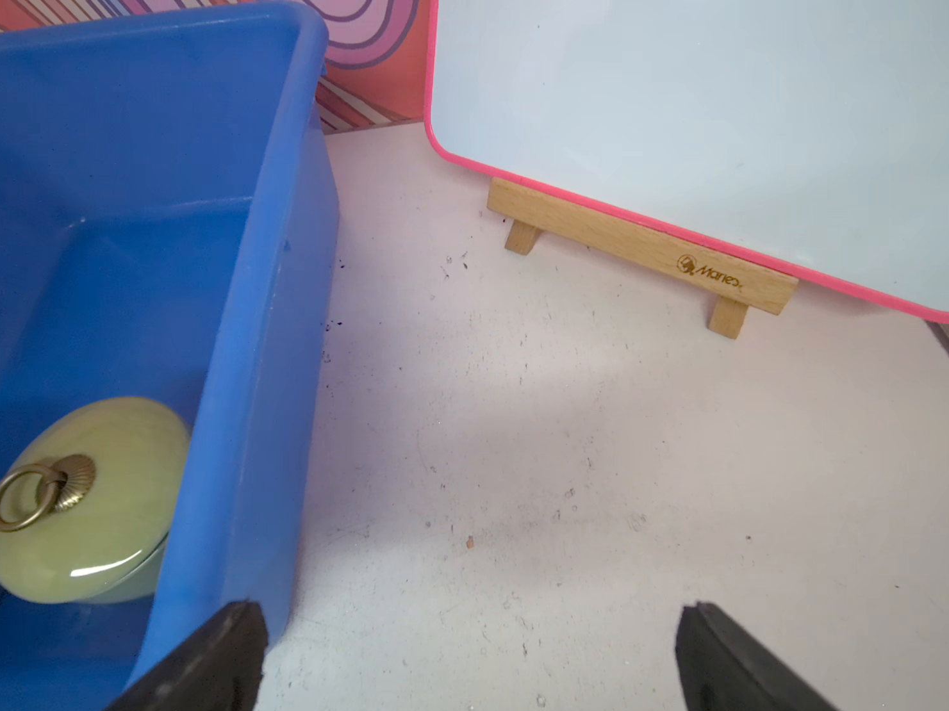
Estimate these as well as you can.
the wooden stand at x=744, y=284 relative to gripper (cm; use signs: + is right and up and forward):
(15, 3, 18)
